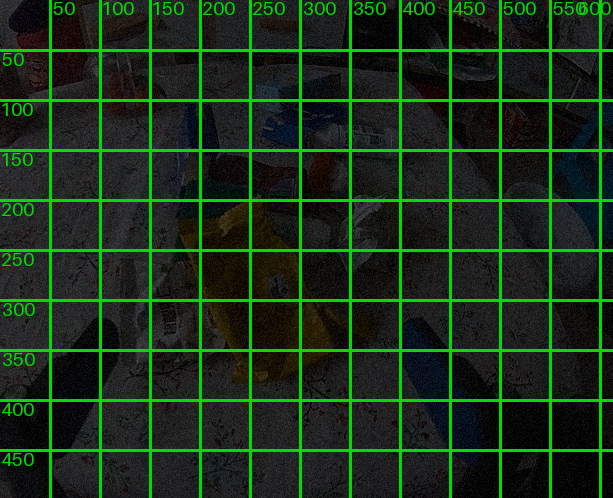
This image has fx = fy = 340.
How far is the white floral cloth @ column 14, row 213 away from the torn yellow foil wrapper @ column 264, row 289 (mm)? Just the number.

298

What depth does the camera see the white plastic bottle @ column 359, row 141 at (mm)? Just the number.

357

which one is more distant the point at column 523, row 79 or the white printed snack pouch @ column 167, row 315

point at column 523, row 79

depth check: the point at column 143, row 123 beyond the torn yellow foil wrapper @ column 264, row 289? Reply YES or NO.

YES

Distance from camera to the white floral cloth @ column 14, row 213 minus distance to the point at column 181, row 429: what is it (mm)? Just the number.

74

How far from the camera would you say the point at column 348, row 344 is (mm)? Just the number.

245

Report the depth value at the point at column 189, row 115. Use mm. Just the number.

239

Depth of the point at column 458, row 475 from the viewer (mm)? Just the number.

187

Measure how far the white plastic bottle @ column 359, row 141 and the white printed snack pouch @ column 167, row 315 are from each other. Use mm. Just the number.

269

